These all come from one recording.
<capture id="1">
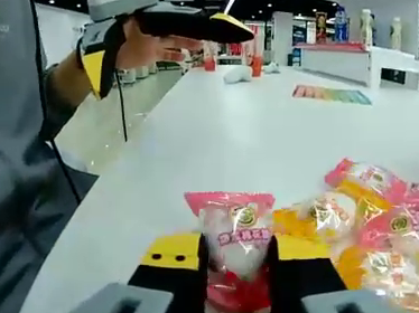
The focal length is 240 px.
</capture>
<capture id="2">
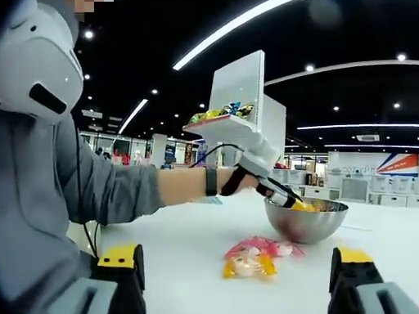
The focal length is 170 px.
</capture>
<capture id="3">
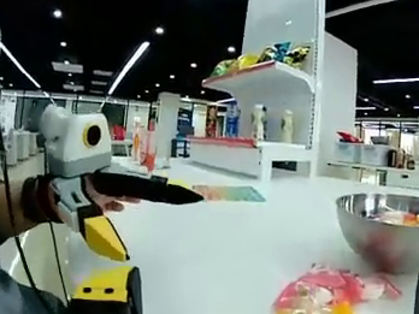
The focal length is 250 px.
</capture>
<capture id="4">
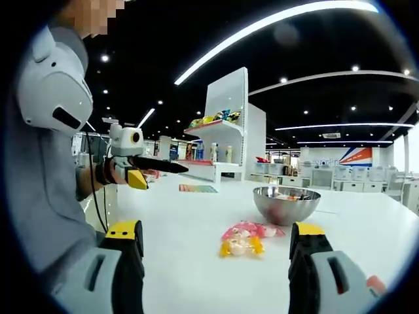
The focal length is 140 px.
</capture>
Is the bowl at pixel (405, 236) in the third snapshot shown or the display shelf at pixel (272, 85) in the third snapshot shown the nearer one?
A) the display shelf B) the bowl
B
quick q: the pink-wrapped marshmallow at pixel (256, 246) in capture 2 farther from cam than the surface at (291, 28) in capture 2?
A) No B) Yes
A
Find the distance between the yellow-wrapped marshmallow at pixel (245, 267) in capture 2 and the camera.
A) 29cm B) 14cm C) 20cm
C
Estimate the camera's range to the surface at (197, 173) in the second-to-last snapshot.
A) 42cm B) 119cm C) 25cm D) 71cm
B
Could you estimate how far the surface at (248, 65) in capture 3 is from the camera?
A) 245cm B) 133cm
B
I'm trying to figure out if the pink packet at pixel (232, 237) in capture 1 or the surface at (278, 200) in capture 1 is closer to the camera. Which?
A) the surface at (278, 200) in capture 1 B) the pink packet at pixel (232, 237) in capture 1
B
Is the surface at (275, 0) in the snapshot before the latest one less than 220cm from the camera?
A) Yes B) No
A
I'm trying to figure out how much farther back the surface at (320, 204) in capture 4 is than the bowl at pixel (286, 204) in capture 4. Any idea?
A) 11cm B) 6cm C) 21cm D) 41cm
C
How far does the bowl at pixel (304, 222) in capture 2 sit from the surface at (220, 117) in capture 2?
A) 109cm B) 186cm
A
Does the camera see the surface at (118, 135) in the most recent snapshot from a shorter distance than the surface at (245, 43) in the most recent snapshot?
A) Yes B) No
A
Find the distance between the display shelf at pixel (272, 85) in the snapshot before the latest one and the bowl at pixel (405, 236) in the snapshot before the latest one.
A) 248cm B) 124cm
B
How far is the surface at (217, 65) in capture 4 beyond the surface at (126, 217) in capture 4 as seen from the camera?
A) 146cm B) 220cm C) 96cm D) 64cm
B
